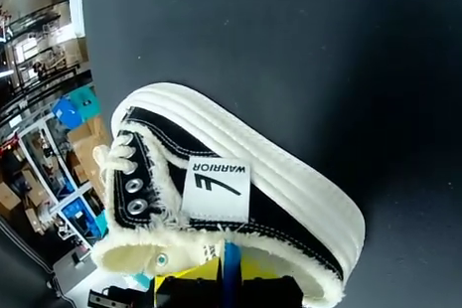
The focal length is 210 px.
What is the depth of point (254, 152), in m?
0.125
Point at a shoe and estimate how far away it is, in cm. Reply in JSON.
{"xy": [304, 230], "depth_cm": 10.2}
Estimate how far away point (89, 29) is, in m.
0.254
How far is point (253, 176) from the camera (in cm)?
11.6
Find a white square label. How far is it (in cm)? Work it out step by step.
Position in the image: (218, 181)
Edge pixels: (185, 187), (249, 191)
Size in pixels = √((249 - 185)² + (191 - 187)²) = 64 px
True size ≈ 3.5 cm
Depth = focal length · true size / size in pixels = 210 · 3.5 / 64 = 11.5 cm
